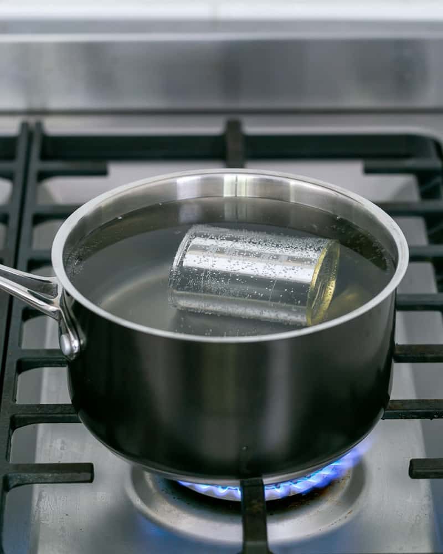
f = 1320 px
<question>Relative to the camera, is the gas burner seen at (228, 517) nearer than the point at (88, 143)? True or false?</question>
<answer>true</answer>
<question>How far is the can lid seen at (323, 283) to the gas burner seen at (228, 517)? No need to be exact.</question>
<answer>15 centimetres</answer>
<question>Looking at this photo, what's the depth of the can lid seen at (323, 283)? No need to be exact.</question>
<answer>78 centimetres</answer>
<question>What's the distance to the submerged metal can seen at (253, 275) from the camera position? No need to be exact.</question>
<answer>78 centimetres</answer>
